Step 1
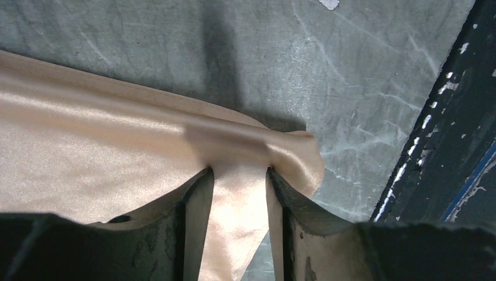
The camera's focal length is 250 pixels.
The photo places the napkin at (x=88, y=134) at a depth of 124 millimeters.
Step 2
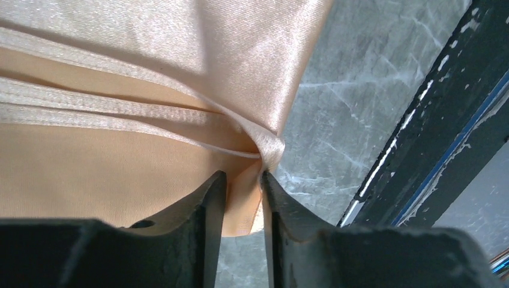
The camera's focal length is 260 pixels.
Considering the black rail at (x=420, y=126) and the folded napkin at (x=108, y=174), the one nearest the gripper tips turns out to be the folded napkin.
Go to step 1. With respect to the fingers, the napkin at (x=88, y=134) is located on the left.
